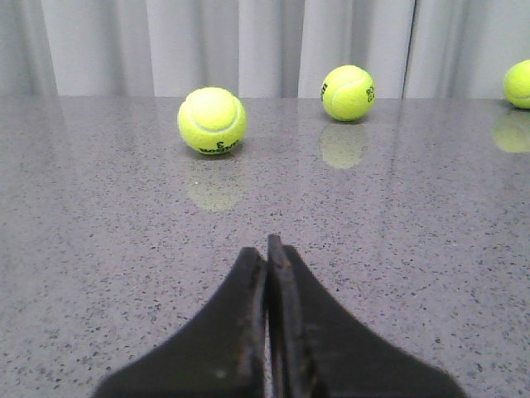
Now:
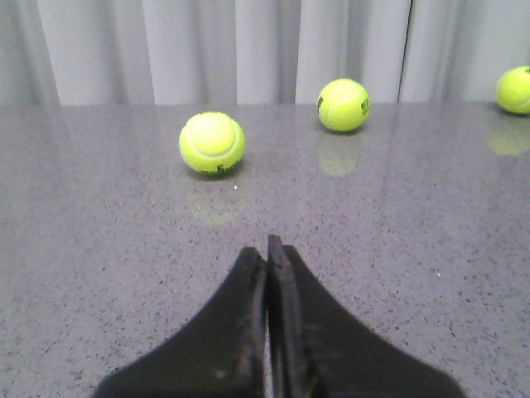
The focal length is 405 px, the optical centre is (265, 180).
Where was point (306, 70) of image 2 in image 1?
[310, 64]
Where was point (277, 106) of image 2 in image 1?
[280, 99]
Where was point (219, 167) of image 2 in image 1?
[219, 144]
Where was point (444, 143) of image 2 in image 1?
[452, 131]
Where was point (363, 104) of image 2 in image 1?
[368, 91]
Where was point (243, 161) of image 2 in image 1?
[243, 143]
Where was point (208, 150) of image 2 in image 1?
[208, 125]
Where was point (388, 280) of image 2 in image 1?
[400, 249]
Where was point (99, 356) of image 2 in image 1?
[81, 316]
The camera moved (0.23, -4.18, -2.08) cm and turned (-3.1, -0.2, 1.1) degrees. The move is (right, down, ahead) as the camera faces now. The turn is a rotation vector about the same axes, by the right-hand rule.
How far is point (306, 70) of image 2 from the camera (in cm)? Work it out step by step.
In image 1: (310, 64)
Lens distortion: small
Without the rotation = (310, 64) rotated by (3.1, 0.2, -1.1) degrees = (310, 39)
Parallax in y = 39 - 70 = -31 px
Pixels from centre = 39 - 180 = -141 px
Depth = (focal length · move down - pixels from centre · move ahead) / parallax = (405 · (-4.18) - (-141) · (-2.08)) / (-31) = (-1692.9 - 293.28) / (-31) = -1986.18 / (-31) = 64.1 cm
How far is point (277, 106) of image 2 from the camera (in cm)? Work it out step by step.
In image 1: (280, 99)
Lens distortion: small
Without the rotation = (280, 99) rotated by (3.1, 0.2, -1.1) degrees = (280, 76)
Parallax in y = 76 - 106 = -30 px
Pixels from centre = 76 - 180 = -104 px
Depth = (focal length · move down - pixels from centre · move ahead) / parallax = (405 · (-4.18) - (-104) · (-2.08)) / (-30) = (-1692.9 - 216.32) / (-30) = -1909.22 / (-30) = 63.6 cm
